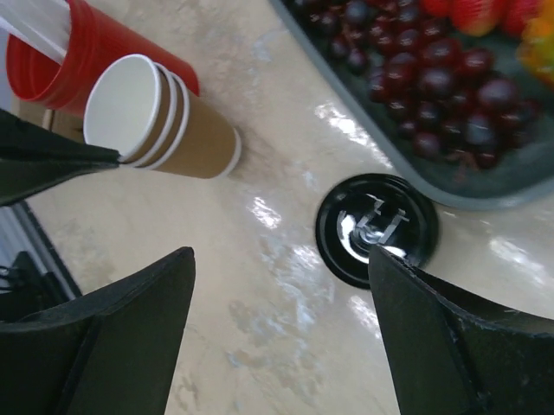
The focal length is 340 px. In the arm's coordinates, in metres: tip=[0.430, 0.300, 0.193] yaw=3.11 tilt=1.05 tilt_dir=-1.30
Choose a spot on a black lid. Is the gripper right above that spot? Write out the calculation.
Black lid: pixel (368, 211)
Where the gripper would land: (360, 251)
Offset right in the image ≈ 0.007 m
Offset up in the image ≈ 0.030 m
Image right, in the arm's axes = (cos(yaw), sin(yaw)) = (cos(3.11), sin(3.11)) = (-1.000, 0.032)
Image up, in the arm's axes = (-sin(yaw), cos(yaw)) = (-0.032, -1.000)
Move = offset right × image right + offset up × image up = 0.007 × (-1.000, 0.032) + 0.030 × (-0.032, -1.000) = (-0.008, -0.030) m
Goal = tip + move = (0.430, 0.300) + (-0.008, -0.030) = (0.422, 0.270) m
Length of the move = √((-0.008)² + (-0.030)²) = 0.031 m
Lined up (within 0.02 m)? 0.031 ≥ 0.02, so no
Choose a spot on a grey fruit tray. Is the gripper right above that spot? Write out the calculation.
Grey fruit tray: pixel (522, 177)
Where the gripper would land: (360, 251)
Offset right in the image ≈ 0.114 m
Offset up in the image ≈ 0.055 m
Image right, in the arm's axes = (cos(yaw), sin(yaw)) = (cos(3.11), sin(3.11)) = (-1.000, 0.032)
Image up, in the arm's axes = (-sin(yaw), cos(yaw)) = (-0.032, -1.000)
Move = offset right × image right + offset up × image up = 0.114 × (-1.000, 0.032) + 0.055 × (-0.032, -1.000) = (-0.116, -0.051) m
Goal = tip + move = (0.430, 0.300) + (-0.116, -0.051) = (0.314, 0.249) m
Length of the move = √((-0.116)² + (-0.051)²) = 0.127 m
Lined up (within 0.02 m)? 0.127 ≥ 0.02, so no
